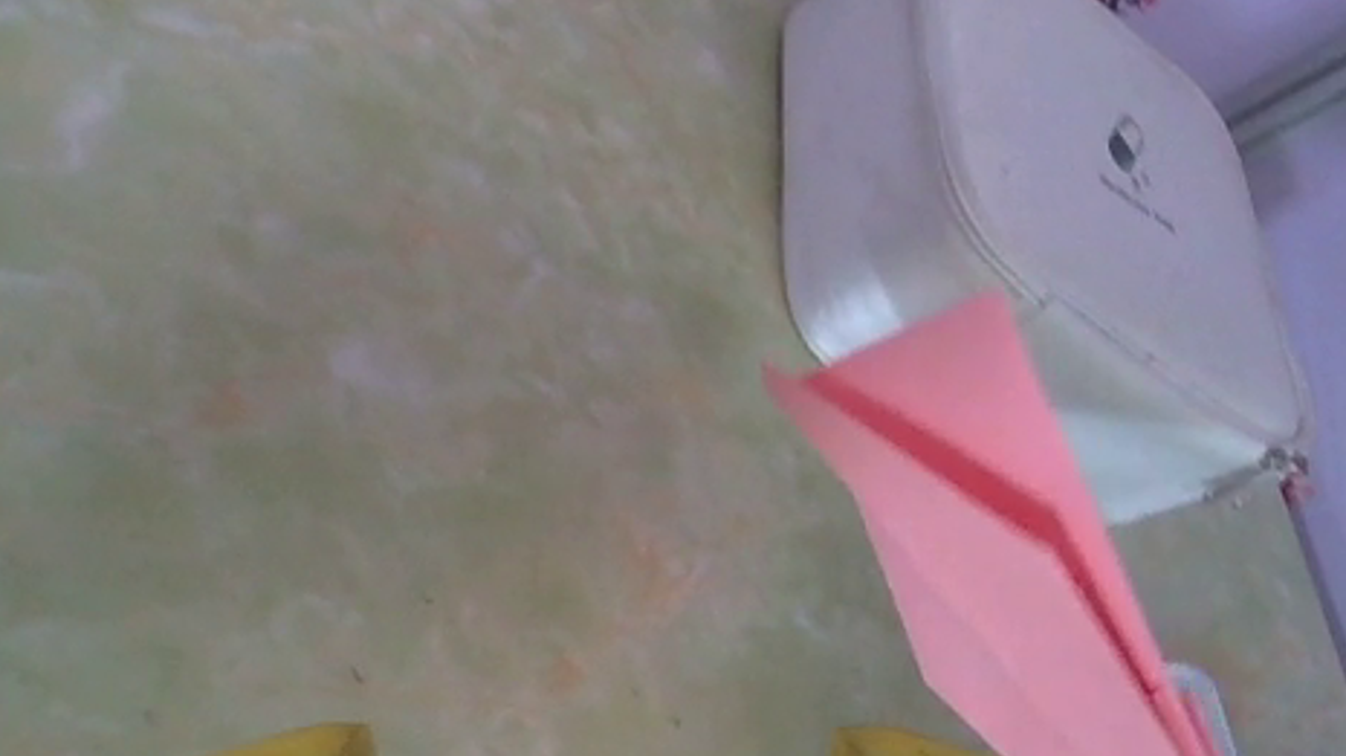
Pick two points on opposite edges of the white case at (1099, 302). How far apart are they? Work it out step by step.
Real size: about 29.6 cm
Edge pixels: (787, 27), (1284, 465)
Size in pixels = sqrt((1284 - 787)^2 + (465 - 27)^2) = 662 px
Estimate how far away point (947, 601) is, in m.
0.289
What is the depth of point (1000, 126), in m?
0.441
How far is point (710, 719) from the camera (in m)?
0.357
